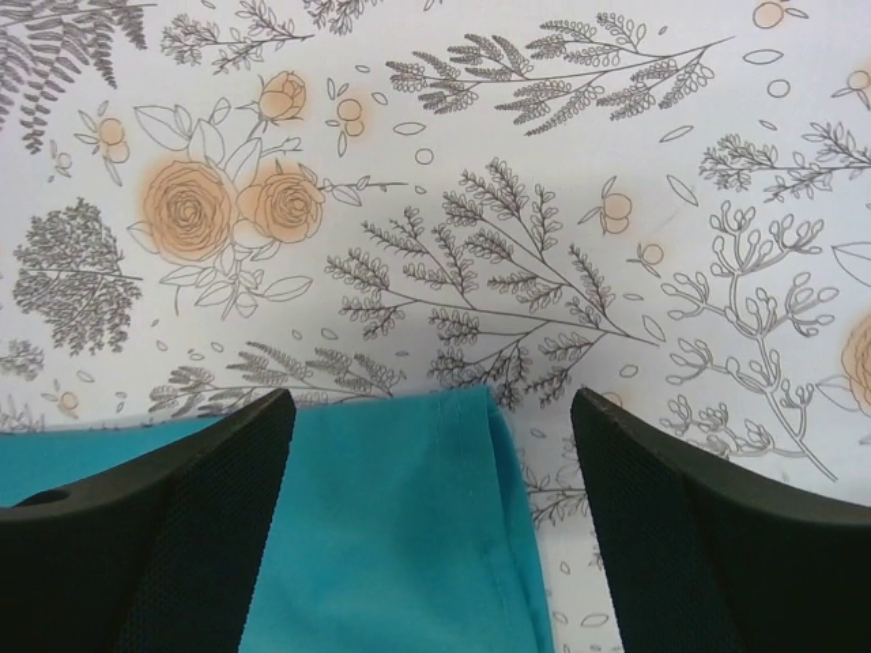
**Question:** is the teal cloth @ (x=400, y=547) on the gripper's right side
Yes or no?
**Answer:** no

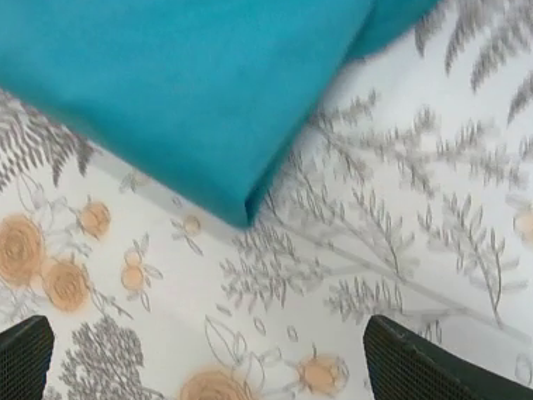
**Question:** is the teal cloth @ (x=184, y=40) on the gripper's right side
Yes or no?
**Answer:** no

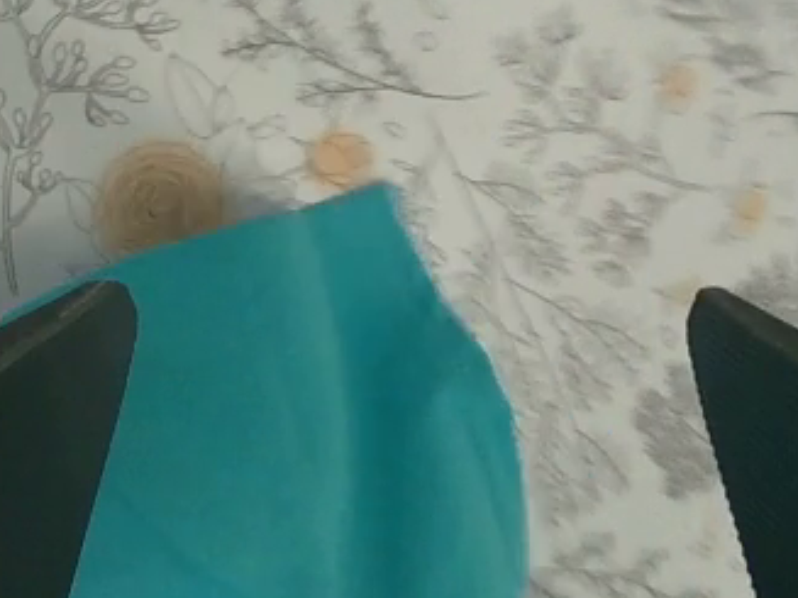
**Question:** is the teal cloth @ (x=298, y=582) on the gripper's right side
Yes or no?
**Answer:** no

